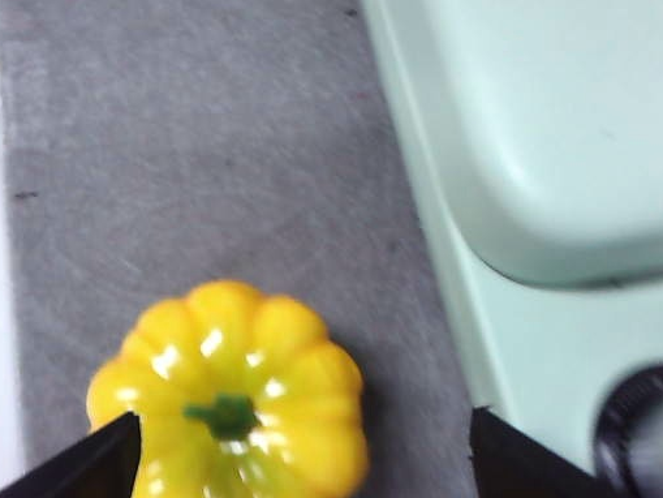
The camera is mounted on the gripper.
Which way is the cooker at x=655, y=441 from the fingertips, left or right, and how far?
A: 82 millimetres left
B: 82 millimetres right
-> B
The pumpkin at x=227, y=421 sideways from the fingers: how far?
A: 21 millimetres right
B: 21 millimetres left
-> B
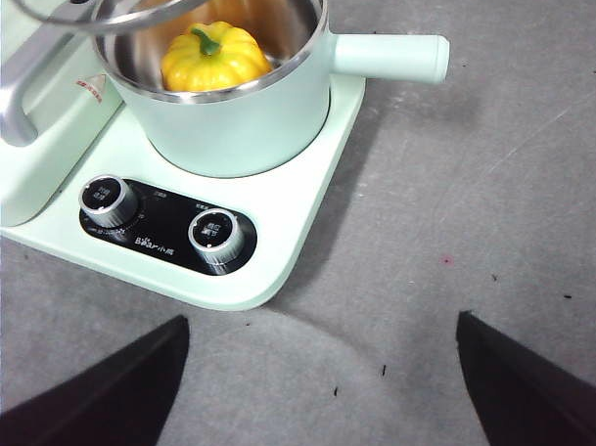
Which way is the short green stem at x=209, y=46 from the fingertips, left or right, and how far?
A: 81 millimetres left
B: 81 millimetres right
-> A
